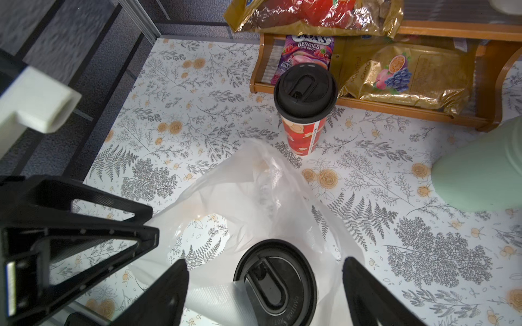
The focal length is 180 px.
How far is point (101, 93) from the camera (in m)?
0.543
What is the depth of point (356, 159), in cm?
38.7
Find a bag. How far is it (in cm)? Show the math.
Pixel: (296, 17)
Opposite edges: (225, 18), (402, 18)
Span in pixels = 402 − 225 = 177 px
Physical span ≈ 25.3 cm
Depth = focal length × physical span ÷ span in pixels = 180 × 25.3 ÷ 177 = 25.7 cm
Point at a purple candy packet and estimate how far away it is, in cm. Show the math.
Pixel: (305, 49)
Opposite edges: (280, 58), (329, 63)
Span in pixels = √((329 − 280)² + (63 − 58)²) = 49 px
Physical span ≈ 11.9 cm
Depth = focal length × physical span ÷ span in pixels = 180 × 11.9 ÷ 49 = 43.7 cm
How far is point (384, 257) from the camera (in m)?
0.328
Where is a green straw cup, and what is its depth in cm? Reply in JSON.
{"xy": [475, 175], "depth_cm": 26.8}
